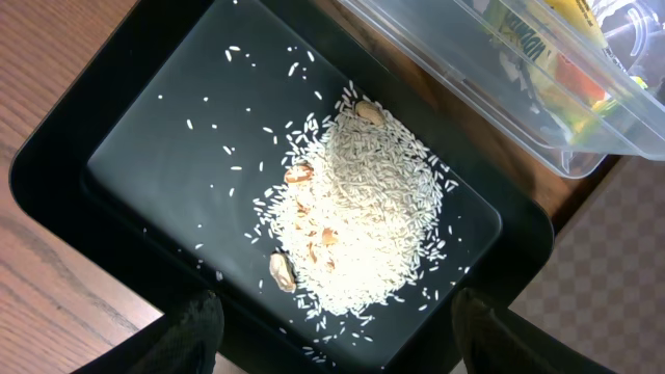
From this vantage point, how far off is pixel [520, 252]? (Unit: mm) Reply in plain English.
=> Estimated at 222 millimetres.
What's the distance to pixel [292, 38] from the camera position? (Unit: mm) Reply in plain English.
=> 217 millimetres, roughly.
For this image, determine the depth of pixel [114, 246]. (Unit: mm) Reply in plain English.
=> Its depth is about 203 millimetres.
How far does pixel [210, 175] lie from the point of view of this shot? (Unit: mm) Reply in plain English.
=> I'd estimate 222 millimetres.
